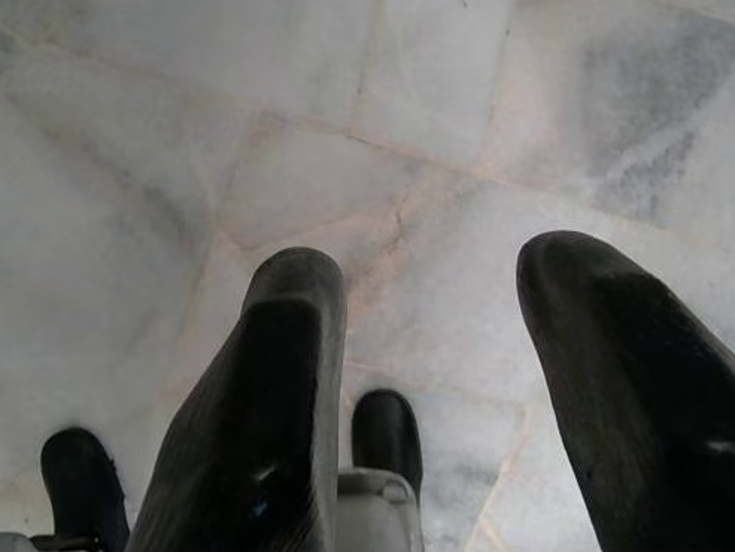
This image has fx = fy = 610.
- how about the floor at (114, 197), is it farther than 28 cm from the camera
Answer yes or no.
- yes
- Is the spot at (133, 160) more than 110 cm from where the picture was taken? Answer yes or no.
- no
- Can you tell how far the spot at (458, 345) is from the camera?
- ~65.3 cm
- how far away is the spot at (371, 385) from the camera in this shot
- ~65.5 cm
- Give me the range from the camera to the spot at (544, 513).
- ~64.0 cm
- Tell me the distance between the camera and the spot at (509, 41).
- ~67.2 cm
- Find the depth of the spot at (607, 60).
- ~66.7 cm
